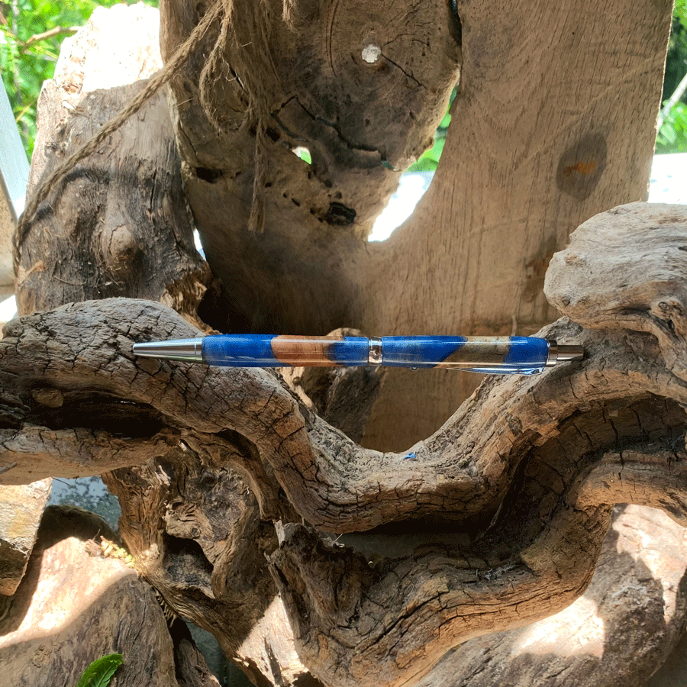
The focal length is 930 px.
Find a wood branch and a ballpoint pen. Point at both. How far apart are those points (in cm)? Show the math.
Wood branch: pixel (111, 185), depth ≈ 39.6 cm
Ballpoint pen: pixel (369, 353), depth ≈ 27.3 cm
Difference across the image ≈ 12.8 cm
Depth difference = 39.6 - 27.3 = 12.3 cm
Distance = √(difference across the image² + depth difference²) = √(12.8² + 12.3²) = 17.8 cm
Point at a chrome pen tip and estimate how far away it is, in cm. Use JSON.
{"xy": [172, 349], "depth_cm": 26.9}
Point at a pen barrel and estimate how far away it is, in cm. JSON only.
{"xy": [284, 351], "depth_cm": 27.1}
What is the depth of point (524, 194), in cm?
36.9
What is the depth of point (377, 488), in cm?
30.5
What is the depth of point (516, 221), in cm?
37.6
